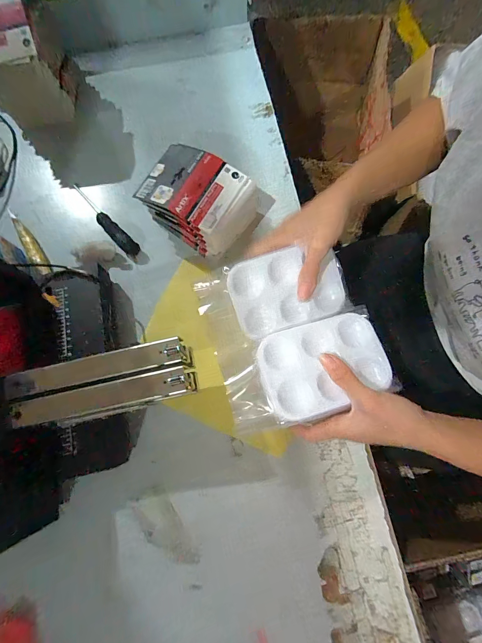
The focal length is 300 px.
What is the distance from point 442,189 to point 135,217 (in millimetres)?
410

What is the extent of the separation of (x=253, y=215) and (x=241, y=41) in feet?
1.263

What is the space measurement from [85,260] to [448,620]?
2.863 ft

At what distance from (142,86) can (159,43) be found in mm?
105

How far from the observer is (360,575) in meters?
0.335

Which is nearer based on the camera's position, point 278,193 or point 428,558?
point 428,558

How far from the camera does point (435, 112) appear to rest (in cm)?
31.7

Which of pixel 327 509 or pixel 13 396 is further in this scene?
pixel 327 509

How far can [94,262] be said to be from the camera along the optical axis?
440mm

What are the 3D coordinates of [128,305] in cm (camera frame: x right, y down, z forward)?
(-16.4, -2.3, 43.3)

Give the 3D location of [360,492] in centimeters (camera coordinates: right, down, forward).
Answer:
(14.3, 20.6, 35.8)

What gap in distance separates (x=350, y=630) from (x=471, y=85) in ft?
1.785

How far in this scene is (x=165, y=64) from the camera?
0.553 meters

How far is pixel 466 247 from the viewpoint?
0.889 feet

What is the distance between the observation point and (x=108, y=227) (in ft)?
1.515

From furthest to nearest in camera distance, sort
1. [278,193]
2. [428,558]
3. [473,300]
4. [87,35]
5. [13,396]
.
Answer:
[87,35]
[278,193]
[428,558]
[13,396]
[473,300]

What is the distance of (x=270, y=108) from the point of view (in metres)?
0.518

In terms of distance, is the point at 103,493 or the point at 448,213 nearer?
the point at 448,213

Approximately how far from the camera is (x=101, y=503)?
36.1 cm

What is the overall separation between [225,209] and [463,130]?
0.254 m

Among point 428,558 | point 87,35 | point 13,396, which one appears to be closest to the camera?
point 13,396

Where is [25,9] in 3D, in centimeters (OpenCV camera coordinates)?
(-30.2, -43.8, 41.9)

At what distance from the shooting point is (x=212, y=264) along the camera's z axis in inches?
17.46
